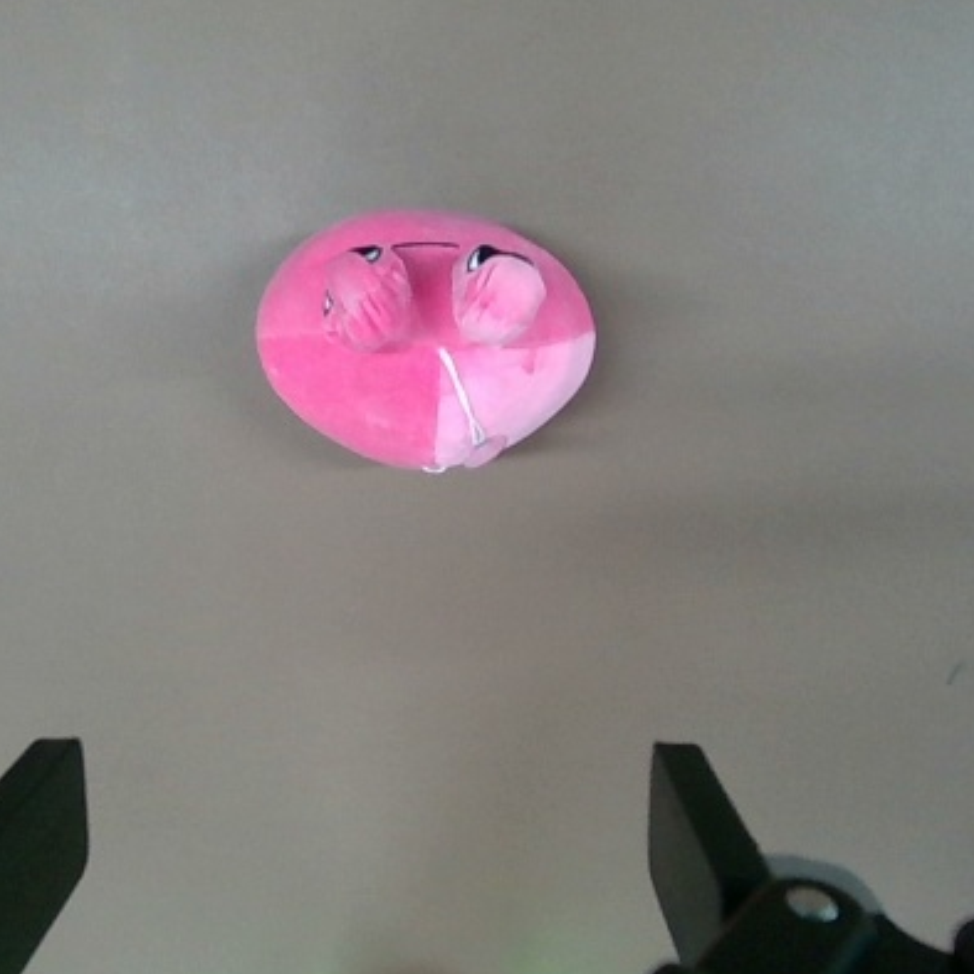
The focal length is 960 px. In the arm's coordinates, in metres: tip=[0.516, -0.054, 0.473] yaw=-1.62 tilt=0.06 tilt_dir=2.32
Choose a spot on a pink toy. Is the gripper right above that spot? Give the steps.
Pink toy: at (423, 334)
Spot straight below the gripper: (440, 459)
Error right in the picture ≈ -0.005 m
Error up in the picture ≈ 0.071 m
Picture right, in the arm's axes = (cos(yaw), sin(yaw)) = (cos(-1.62), sin(-1.62)) = (-0.049, -0.999)
Picture up, in the arm's axes = (-sin(yaw), cos(yaw)) = (0.999, -0.049)
Move = error right · picture right + error up · picture up = -0.005 · (-0.049, -0.999) + 0.071 · (0.999, -0.049) = (0.071, 0.002) m
Target = tip + move = (0.516, -0.054) + (0.071, 0.002) = (0.587, -0.052) m
Distance to move = √(0.071² + 0.002²) = 0.071 m
Lined up (within 0.02 m)? 0.071 ≥ 0.02, so no
